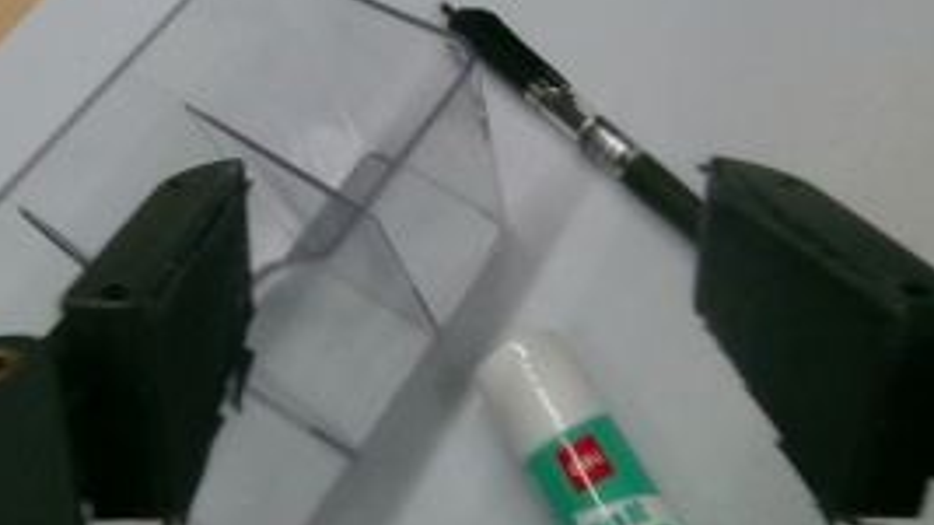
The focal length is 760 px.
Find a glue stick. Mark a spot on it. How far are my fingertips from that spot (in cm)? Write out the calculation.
Where the fingertips would meet: pixel (461, 218), depth ≈ 11.4 cm
Glue stick: pixel (599, 484), depth ≈ 17.1 cm
Ahead = object depth - fingertip depth = 17.1 - 11.4 = 5.7 cm
Right of the fingertips ≈ 3.6 cm
Down from the fingertips ≈ 6.4 cm
Distance = √(ahead² + right² + down²) = √(5.7² + 3.6² + 6.4²) = 9.3 cm
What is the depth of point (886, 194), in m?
0.215
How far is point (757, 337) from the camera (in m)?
0.088
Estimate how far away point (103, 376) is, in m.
0.071
